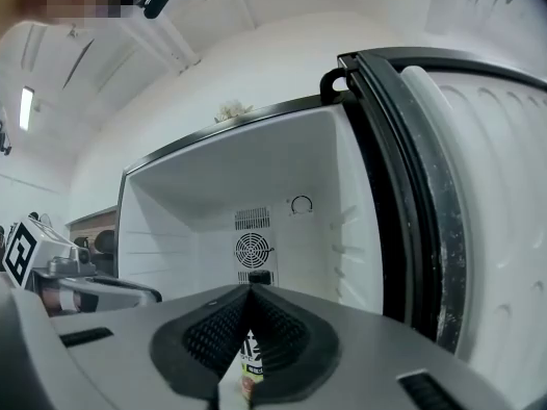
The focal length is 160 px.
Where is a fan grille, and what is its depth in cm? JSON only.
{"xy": [253, 250], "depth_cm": 36.2}
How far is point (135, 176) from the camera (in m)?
0.258
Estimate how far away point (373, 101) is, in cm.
8.8
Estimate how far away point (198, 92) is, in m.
1.055
